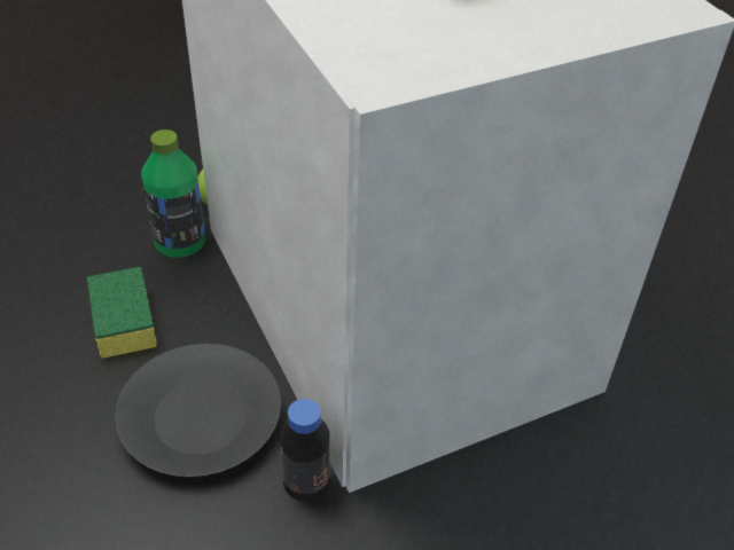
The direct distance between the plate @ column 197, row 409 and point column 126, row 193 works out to 38.8 cm.
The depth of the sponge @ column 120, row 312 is 101.6 cm.
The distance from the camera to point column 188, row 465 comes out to 90.7 cm.
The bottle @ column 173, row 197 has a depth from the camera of 106.9 cm.
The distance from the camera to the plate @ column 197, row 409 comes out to 96.8 cm.
